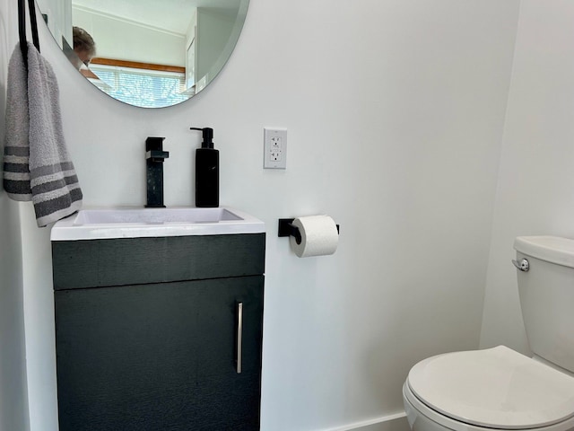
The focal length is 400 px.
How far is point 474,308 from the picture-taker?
1.69m

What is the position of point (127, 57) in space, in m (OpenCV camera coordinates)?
(-0.45, -0.45, 1.13)

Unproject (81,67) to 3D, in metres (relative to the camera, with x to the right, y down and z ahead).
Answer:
(-0.56, -0.40, 1.08)

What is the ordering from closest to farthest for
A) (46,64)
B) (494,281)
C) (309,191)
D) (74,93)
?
(46,64) < (74,93) < (309,191) < (494,281)

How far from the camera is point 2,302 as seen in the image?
90 centimetres

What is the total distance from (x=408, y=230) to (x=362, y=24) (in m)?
0.75

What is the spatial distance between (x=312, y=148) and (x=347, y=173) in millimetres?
160

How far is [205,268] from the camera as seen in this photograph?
34.6 inches

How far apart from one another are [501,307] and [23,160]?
1.71 metres

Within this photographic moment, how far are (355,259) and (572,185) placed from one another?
781 millimetres

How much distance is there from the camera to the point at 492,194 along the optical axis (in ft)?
5.35

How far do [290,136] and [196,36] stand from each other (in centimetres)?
41

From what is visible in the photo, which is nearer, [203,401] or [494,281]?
[203,401]

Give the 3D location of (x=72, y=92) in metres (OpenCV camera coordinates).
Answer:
(-0.58, -0.33, 1.08)

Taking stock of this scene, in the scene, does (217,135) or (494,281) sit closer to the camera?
(217,135)

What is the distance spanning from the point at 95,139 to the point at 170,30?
1.26ft

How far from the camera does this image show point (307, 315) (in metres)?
1.41

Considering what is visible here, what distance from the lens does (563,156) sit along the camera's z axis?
1.39m

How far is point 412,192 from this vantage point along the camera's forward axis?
150cm

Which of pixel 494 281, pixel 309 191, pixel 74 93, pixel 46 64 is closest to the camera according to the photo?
pixel 46 64

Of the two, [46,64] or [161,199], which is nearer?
[46,64]

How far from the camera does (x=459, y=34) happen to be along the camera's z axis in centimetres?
147

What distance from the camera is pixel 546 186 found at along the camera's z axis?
4.74ft
